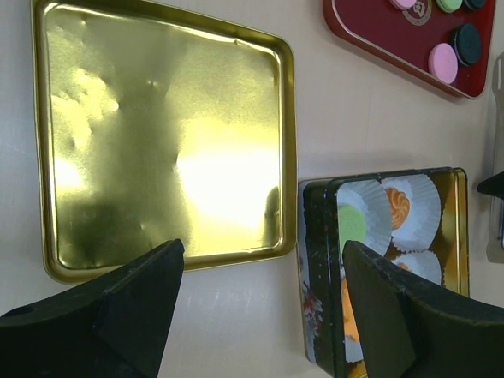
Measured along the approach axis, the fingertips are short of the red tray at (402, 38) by 269 millimeters.
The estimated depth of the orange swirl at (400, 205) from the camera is 329 millimeters.
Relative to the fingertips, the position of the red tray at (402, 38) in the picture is higher.
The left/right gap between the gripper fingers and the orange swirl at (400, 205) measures 128 millimeters to the right.
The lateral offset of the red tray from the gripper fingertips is 136 millimeters to the right.
